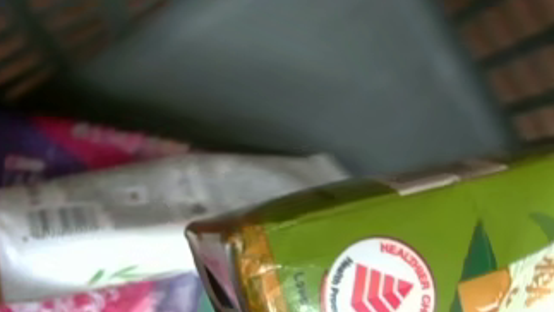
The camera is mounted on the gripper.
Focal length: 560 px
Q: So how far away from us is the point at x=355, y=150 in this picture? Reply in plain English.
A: The estimated depth of the point at x=355, y=150 from the camera is 37.2 centimeters.
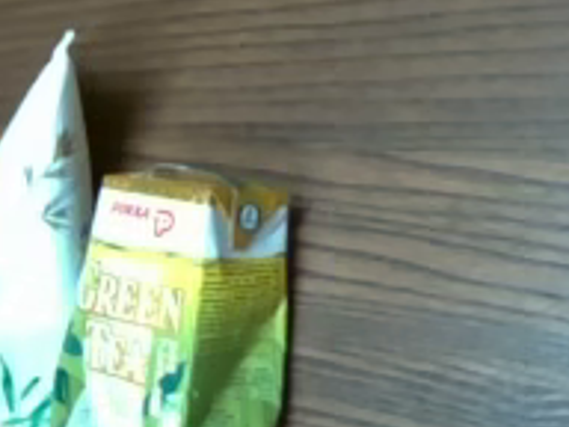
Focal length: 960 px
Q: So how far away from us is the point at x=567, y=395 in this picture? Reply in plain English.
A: The estimated depth of the point at x=567, y=395 from the camera is 29.8 centimeters.
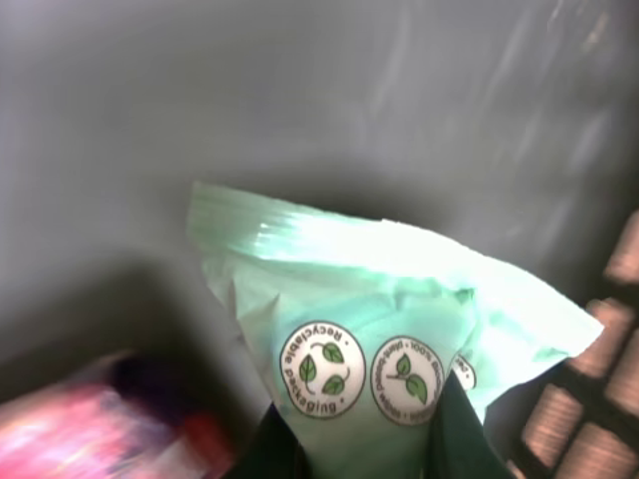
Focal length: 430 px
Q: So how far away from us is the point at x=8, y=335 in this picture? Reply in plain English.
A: The estimated depth of the point at x=8, y=335 from the camera is 19.0 centimeters.
